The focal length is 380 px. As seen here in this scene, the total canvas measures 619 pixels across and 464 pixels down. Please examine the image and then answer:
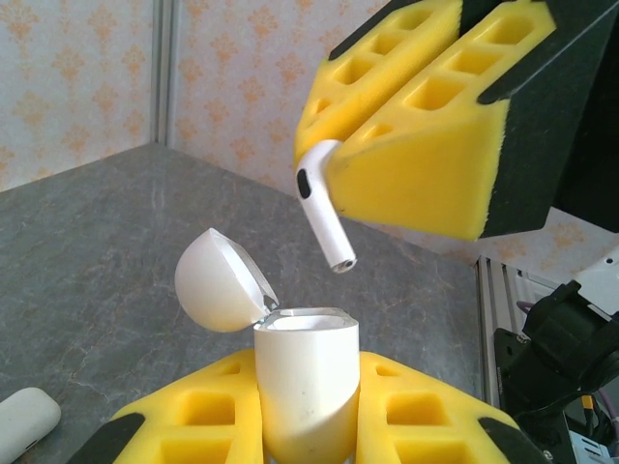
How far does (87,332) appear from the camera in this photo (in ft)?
1.27

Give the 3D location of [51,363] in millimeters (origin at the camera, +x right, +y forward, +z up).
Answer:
(-235, 350, -122)

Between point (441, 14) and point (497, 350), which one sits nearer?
point (441, 14)

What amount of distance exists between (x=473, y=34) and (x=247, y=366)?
92 millimetres

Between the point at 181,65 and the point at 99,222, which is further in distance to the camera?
the point at 181,65

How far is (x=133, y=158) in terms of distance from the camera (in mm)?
733

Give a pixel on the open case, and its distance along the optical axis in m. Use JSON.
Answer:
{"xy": [307, 382], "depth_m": 0.066}

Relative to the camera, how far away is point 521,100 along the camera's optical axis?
0.07 meters

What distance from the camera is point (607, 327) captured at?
0.35 m

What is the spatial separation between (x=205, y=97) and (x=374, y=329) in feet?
1.92

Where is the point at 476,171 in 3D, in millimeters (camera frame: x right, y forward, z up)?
(36, 80, 13)

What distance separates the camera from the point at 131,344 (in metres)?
0.39

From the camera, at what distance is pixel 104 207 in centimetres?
57.5

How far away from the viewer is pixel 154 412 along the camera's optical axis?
6.3 centimetres

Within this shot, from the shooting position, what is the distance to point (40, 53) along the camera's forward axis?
1.824 feet

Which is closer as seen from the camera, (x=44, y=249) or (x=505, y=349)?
(x=44, y=249)

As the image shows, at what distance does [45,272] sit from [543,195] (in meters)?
0.50

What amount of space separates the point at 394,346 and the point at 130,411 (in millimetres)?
448
